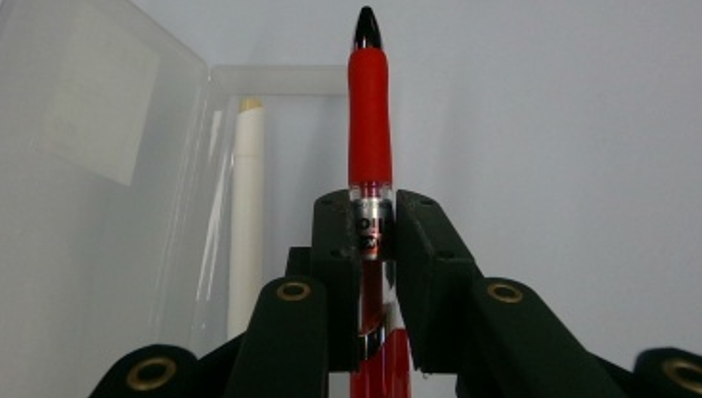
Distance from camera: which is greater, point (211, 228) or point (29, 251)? I'd go with point (211, 228).
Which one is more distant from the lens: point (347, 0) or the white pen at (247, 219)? I think point (347, 0).
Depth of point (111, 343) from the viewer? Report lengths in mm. The depth is 162 mm.
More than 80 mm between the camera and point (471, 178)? Yep
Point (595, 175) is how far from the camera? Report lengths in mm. Close to 176 mm.
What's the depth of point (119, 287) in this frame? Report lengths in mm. The depth is 164 mm.
